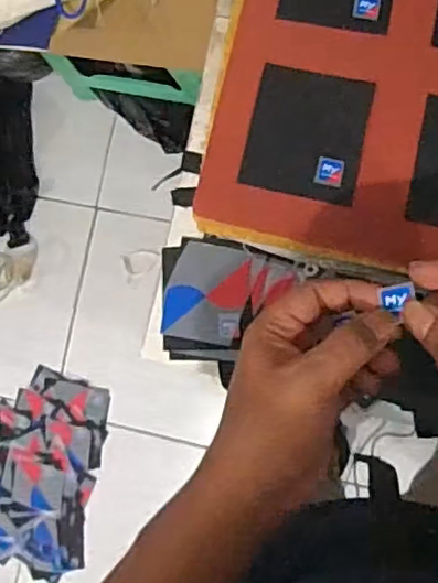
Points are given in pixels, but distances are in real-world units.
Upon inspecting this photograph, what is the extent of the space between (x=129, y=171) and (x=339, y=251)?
2.834ft

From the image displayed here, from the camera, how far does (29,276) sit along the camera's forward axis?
1327mm

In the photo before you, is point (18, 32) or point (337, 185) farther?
point (18, 32)

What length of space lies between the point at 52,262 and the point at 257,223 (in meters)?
0.895

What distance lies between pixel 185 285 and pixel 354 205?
0.749 ft

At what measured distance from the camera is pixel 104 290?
1313mm

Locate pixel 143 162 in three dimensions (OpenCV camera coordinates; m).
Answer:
(-0.149, -0.259, 1.277)

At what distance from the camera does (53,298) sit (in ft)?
4.342

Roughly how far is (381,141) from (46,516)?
1074 millimetres

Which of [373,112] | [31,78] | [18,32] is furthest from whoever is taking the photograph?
[31,78]

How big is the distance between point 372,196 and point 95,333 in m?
0.919

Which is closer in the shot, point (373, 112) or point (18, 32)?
point (373, 112)

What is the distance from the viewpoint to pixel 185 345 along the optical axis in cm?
66.4

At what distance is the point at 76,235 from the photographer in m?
1.314

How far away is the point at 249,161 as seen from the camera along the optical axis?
50.2 cm

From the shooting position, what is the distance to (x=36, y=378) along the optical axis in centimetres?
133.2

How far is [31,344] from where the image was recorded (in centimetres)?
133.1

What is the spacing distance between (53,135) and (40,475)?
25.52 inches

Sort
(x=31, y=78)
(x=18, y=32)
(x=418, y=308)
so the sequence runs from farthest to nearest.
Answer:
(x=31, y=78) > (x=18, y=32) > (x=418, y=308)

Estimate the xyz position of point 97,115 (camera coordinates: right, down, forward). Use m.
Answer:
(-0.244, -0.354, 1.269)

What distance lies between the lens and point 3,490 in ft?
4.372

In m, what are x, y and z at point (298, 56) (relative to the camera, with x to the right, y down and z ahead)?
(0.063, -0.186, 0.489)

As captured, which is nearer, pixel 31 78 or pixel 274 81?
pixel 274 81
